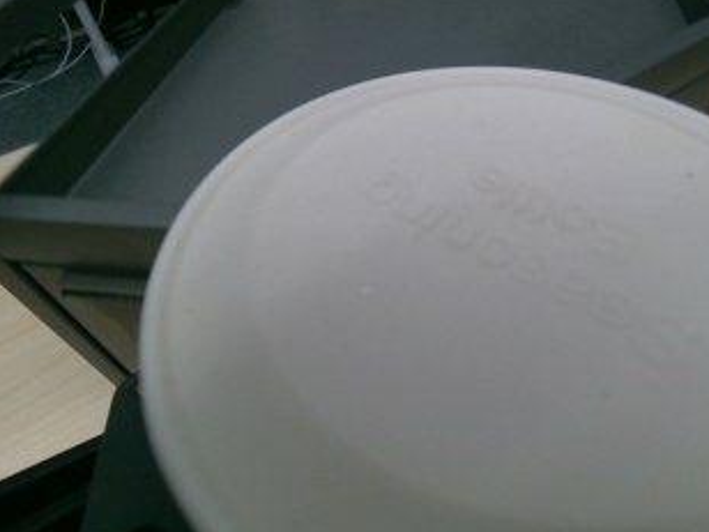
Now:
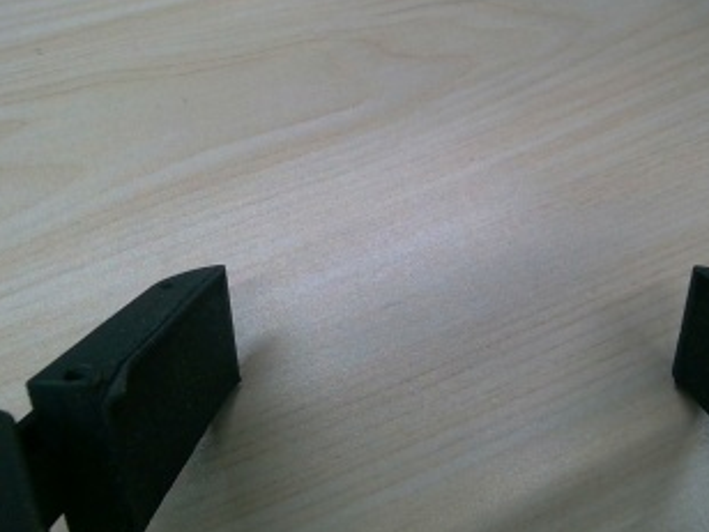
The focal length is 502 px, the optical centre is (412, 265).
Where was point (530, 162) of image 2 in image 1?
out of view
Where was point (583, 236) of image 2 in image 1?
out of view
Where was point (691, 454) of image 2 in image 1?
out of view
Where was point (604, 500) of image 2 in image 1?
out of view
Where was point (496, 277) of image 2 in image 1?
out of view
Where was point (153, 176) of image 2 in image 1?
out of view
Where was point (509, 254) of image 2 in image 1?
out of view
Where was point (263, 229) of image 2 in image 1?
out of view
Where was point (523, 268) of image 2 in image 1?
out of view
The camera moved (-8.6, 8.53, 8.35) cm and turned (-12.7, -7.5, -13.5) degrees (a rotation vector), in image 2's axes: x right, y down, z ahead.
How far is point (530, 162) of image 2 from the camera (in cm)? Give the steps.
Same point in image 1: out of view, so can't triangulate
Depth ≈ 13.2 cm
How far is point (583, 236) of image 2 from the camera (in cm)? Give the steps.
Same point in image 1: out of view, so can't triangulate
Depth ≈ 12.1 cm
